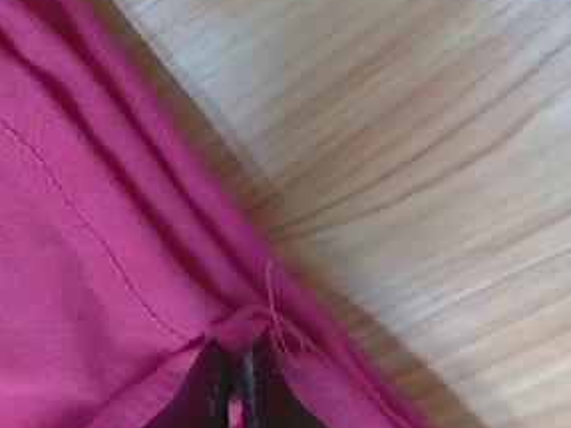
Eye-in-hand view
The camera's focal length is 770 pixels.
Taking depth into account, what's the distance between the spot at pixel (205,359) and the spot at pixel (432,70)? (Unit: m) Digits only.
0.059
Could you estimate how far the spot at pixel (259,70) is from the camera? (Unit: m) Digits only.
0.125
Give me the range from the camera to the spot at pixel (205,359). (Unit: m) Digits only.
0.129
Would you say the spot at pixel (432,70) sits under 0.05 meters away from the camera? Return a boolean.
False
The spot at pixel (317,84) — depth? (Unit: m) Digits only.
0.125
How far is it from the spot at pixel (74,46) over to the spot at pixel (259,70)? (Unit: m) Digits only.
0.030
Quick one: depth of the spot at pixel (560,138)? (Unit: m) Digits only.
0.125
